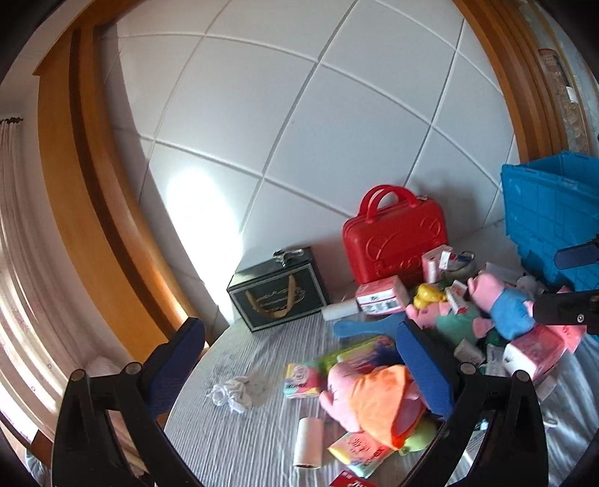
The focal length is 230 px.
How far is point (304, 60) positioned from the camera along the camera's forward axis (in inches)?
20.84

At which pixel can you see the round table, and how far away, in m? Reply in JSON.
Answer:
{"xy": [239, 442], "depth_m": 0.356}

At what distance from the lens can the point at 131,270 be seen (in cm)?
63.8

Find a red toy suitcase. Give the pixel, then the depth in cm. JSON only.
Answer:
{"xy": [393, 243], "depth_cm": 55.5}

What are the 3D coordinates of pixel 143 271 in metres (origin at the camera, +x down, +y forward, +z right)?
(0.058, 0.652, -0.528)

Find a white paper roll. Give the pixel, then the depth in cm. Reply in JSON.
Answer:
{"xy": [309, 442], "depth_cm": 29.6}

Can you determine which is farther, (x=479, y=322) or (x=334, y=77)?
(x=334, y=77)

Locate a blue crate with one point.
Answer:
(554, 209)

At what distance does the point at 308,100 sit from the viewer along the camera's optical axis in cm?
58.2

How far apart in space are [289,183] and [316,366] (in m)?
0.509

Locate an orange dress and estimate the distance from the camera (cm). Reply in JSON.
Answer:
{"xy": [378, 404], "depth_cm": 25.2}

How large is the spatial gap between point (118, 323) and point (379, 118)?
120.4 cm

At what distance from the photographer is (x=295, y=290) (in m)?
0.665

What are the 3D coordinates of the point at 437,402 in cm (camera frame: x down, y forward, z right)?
(5.7, 6.2, 5.3)

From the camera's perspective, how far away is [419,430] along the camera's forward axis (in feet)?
0.756

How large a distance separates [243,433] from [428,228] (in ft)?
2.207

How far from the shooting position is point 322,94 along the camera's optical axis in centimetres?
57.4

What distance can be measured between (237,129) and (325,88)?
298 millimetres

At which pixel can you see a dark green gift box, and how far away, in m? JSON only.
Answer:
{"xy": [277, 292], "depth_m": 0.667}

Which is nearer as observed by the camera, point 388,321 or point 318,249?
point 388,321

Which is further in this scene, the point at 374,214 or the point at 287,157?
the point at 287,157

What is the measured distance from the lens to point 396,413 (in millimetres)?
227

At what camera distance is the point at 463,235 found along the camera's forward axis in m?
0.731
